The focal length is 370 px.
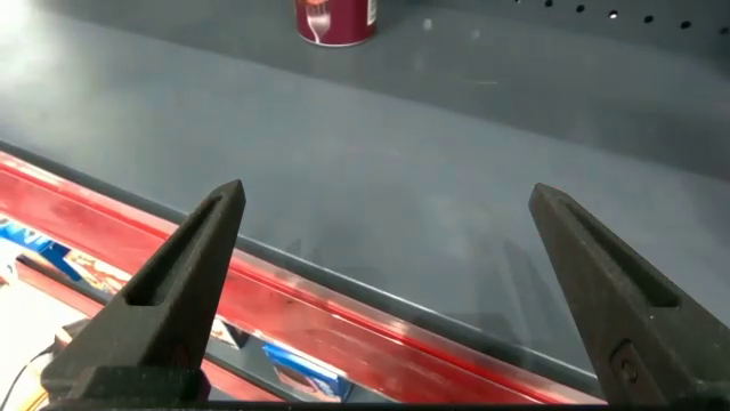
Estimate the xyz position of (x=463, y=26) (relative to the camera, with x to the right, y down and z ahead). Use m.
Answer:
(0.083, -0.145, 0.304)

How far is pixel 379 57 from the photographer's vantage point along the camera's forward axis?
0.276 meters

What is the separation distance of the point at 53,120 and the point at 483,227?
261 millimetres

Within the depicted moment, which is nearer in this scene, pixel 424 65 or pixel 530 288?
pixel 530 288

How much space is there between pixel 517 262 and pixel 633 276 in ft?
0.281

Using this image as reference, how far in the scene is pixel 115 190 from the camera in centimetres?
19.4

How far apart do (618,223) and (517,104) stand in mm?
98

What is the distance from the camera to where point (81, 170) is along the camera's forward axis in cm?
20.1

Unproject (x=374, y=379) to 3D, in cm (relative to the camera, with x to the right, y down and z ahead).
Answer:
(0.6, 8.0, 17.0)

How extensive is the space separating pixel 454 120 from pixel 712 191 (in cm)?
13.9

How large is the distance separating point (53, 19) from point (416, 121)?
324mm

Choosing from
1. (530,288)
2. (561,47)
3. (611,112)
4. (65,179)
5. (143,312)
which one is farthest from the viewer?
(561,47)

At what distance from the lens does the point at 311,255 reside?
172mm

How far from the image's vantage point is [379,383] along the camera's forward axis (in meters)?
0.171

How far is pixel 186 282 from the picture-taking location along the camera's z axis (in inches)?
3.14

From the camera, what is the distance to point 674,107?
238mm

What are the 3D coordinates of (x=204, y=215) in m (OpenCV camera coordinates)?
(-0.042, 0.003, 0.101)

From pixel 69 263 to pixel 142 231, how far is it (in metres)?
0.455

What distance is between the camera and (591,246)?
0.092m

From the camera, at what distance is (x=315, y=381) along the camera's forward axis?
419mm

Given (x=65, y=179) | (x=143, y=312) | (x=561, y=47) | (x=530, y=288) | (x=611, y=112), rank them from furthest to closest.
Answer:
1. (x=561, y=47)
2. (x=611, y=112)
3. (x=65, y=179)
4. (x=530, y=288)
5. (x=143, y=312)

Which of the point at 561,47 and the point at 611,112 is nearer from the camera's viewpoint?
the point at 611,112
